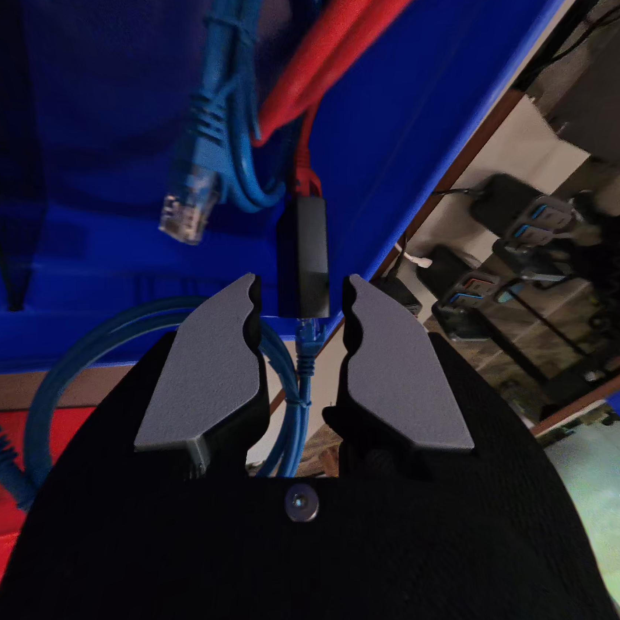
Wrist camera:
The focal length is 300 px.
1. Checking: how far is pixel <613, 612> from my camera right now? Use a full sentence.
The distance between the lens and pixel <613, 612> is 1.8 inches.
2. What's the depth of pixel <41, 458> in this frame? Use a full sentence.
In camera coordinates, pixel <41, 458> has a depth of 4.4 inches.
3. Camera-to-pixel <13, 363> range? Use a full sentence.
Pixel <13, 363> is at a depth of 4.3 inches.
4. In this image, which is closer: pixel <258, 209> or pixel <383, 316>? Use a full sentence.
Measured from the camera, the closer of pixel <258, 209> and pixel <383, 316> is pixel <383, 316>.
5. Estimate the camera's range to pixel <411, 377>. Use a full sentence.
Seen from the camera, pixel <411, 377> lies at a depth of 3.1 inches.
6. Find the distance between pixel <230, 15> and the camera. Use a full sentence.
In this image, the depth of pixel <230, 15> is roughly 2.7 inches.
7. Determine the distance from pixel <41, 458> to pixel <230, 15>. Use a full sentence.
The distance from pixel <41, 458> to pixel <230, 15> is 6.2 inches.
8. Estimate, in the real 3D scene, the distance from pixel <13, 363> to pixel <383, 316>. Use a full sentence.
The segment joining pixel <13, 363> and pixel <383, 316> has a length of 5.4 inches.
